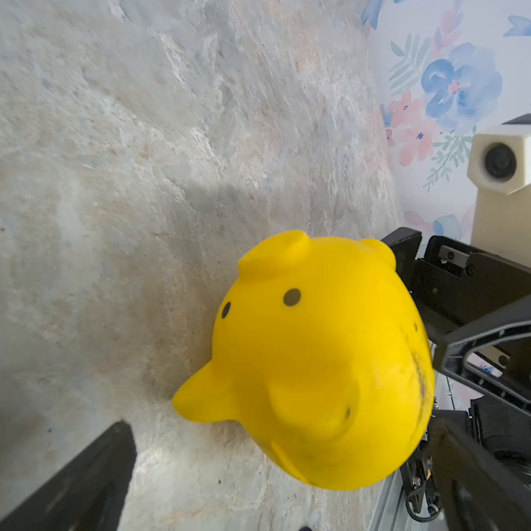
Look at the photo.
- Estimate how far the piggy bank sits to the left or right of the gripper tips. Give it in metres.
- right: 0.011m
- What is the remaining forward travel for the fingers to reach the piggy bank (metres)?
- 0.017m
